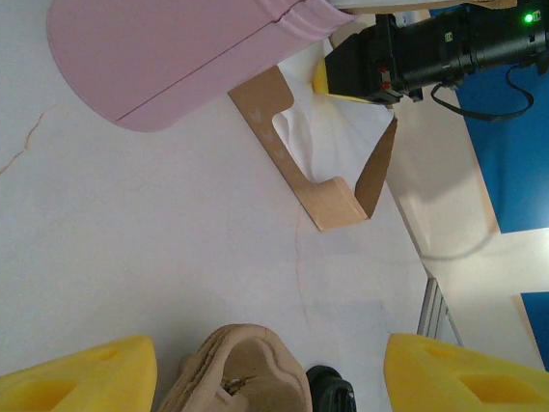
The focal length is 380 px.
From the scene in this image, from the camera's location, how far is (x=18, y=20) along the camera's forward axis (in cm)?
20.8

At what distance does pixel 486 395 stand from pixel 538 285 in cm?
68.2

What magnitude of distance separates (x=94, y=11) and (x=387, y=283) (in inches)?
18.38

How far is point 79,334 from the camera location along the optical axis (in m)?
0.20

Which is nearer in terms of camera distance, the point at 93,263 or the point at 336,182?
the point at 93,263

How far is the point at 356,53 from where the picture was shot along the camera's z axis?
0.36 m

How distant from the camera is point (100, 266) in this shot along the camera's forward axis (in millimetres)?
217

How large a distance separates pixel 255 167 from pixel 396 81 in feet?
0.48

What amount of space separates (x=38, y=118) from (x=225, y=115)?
0.512ft

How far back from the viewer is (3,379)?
68 mm

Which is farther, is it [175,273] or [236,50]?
[175,273]

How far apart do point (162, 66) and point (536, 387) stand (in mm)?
196

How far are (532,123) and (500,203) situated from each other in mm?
127

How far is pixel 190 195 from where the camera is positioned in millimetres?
282

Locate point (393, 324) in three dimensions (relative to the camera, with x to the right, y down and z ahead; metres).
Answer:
(0.162, 0.162, 0.519)

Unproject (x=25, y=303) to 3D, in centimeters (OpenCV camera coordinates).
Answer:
(-12.4, 4.9, 18.3)

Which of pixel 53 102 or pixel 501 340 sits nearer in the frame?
pixel 53 102

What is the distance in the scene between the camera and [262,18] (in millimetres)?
162

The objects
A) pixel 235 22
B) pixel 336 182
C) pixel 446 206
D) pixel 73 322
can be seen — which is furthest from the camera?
pixel 446 206

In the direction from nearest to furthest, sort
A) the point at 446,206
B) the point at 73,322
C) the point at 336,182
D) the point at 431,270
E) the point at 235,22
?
1. the point at 235,22
2. the point at 73,322
3. the point at 336,182
4. the point at 446,206
5. the point at 431,270

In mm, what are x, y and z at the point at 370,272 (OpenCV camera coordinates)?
(124, 86, 494)

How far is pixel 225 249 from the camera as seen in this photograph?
0.30m

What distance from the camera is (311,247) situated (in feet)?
1.30
